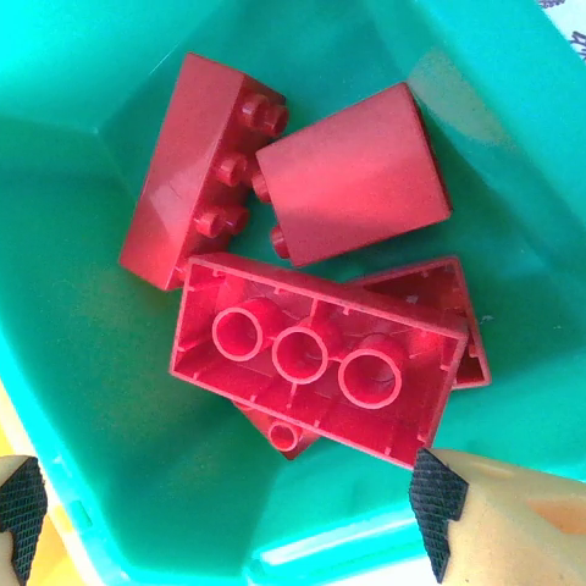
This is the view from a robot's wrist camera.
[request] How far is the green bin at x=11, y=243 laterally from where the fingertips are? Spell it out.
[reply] two inches to the left
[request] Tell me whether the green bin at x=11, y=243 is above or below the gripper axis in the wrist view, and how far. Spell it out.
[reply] one inch up
